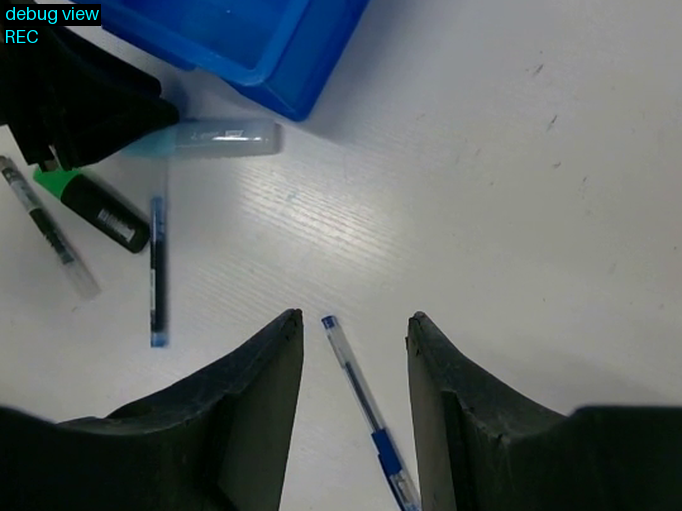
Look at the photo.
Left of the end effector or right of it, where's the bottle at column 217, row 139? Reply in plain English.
Aligning the TCP with the bottle at column 217, row 139 requires a shift to the left.
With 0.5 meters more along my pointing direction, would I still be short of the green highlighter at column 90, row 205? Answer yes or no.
No.
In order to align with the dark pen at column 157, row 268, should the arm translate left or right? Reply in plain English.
To center on the dark pen at column 157, row 268, the arm must translate left.
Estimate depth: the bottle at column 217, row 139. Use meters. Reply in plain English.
Along the camera's viewing axis, the bottle at column 217, row 139 is 0.368 meters out.
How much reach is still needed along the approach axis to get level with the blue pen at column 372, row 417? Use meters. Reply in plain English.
The along-axis distance from the fingertips to the blue pen at column 372, row 417 works out to 0.053 meters.
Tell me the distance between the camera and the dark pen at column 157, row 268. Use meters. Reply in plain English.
The camera depth at the dark pen at column 157, row 268 is 0.372 meters.
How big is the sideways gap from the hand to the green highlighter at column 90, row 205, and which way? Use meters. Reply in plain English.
The side offset from the fingertips to the green highlighter at column 90, row 205 works out to 0.208 meters to the left.
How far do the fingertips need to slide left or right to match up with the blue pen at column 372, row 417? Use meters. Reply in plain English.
In the left-right direction, the blue pen at column 372, row 417 is displaced from the claw by 0.005 meters to the right.
